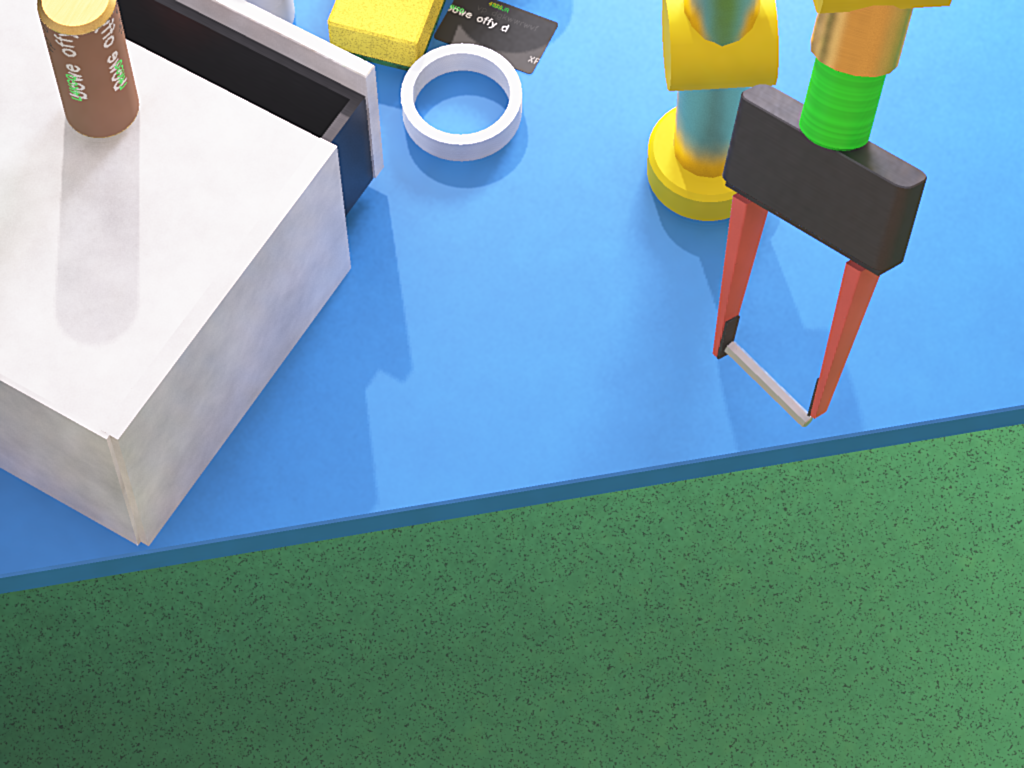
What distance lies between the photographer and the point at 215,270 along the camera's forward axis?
1.95 metres

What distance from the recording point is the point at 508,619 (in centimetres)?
303.4

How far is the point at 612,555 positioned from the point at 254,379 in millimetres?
1060

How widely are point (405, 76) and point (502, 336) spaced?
232mm

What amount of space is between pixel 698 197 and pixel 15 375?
21.30 inches

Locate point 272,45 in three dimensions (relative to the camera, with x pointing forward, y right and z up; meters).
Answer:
(2.081, -0.176, 0.249)

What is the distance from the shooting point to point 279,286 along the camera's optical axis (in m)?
2.02

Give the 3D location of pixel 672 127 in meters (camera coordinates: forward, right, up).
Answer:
(2.159, 0.122, 0.195)

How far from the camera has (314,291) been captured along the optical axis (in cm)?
209.5

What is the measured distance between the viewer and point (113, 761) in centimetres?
296.2

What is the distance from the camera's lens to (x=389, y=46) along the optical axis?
220.3 cm

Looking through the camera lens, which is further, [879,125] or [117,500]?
[879,125]

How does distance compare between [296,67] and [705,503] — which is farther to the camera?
[705,503]

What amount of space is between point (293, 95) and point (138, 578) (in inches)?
42.14

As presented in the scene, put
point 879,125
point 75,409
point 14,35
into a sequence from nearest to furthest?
point 75,409, point 14,35, point 879,125

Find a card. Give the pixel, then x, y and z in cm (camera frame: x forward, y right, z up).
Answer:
(498, 30), at (224.4, -1.1, 28.0)

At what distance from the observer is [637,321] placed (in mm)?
2119

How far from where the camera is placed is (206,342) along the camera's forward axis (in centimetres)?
194.8
